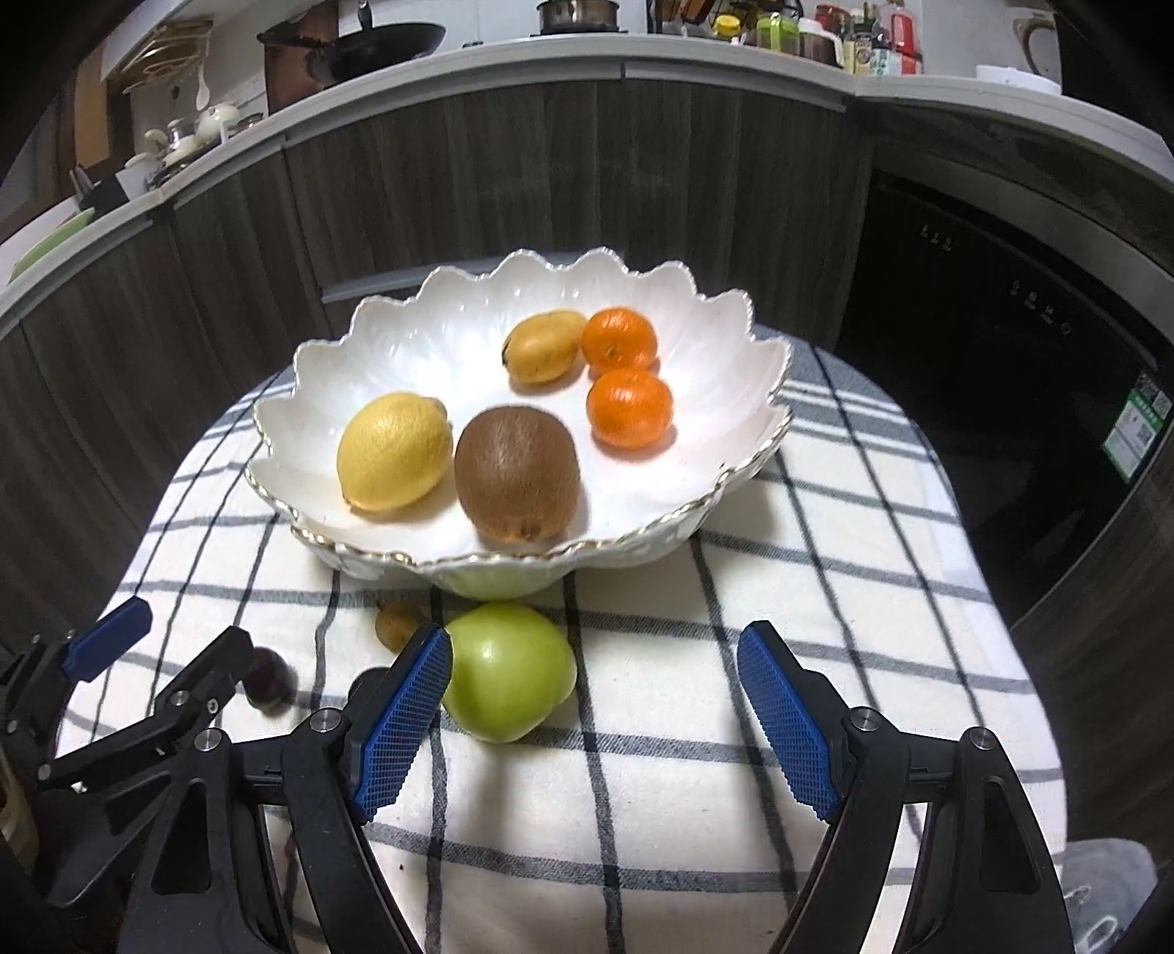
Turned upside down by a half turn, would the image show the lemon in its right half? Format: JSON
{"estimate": "yes"}
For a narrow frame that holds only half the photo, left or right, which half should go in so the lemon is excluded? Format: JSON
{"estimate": "right"}
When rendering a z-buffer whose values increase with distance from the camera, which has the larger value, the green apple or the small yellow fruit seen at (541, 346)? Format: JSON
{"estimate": "the small yellow fruit"}
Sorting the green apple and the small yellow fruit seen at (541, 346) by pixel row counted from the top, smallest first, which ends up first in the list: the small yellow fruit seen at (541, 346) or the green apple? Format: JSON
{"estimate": "the small yellow fruit"}
